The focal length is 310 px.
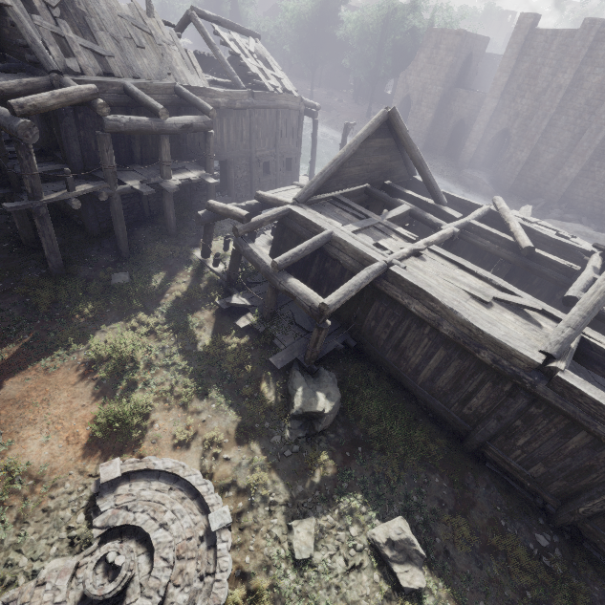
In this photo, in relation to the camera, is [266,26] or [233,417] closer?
[233,417]

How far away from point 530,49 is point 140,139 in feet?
109

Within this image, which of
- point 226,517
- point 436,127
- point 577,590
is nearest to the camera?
point 226,517

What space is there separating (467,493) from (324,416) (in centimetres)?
427

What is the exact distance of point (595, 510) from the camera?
7083 millimetres

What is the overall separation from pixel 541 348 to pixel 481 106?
1355 inches

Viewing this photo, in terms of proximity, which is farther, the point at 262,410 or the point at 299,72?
the point at 299,72

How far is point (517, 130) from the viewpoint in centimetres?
2905

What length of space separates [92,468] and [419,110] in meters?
42.4

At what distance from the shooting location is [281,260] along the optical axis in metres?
9.42

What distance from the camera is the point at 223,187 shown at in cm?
2161

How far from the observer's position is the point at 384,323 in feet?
32.5

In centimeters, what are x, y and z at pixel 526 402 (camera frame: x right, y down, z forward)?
(547, 246, 750)

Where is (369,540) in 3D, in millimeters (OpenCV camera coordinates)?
(1524, 5438, 6976)

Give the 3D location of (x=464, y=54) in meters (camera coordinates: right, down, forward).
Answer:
(16.63, -25.50, 31.62)

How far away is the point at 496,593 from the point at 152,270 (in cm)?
1417

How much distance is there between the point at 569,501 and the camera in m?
7.52

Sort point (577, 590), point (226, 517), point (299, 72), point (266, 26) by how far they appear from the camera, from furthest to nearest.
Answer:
1. point (299, 72)
2. point (266, 26)
3. point (577, 590)
4. point (226, 517)

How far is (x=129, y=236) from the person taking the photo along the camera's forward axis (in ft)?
45.4

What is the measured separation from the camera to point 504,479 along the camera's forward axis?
28.0 ft

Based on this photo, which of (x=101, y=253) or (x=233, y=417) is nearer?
(x=233, y=417)

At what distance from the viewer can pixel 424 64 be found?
33145 mm

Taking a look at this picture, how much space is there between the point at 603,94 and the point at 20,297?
39.4 metres
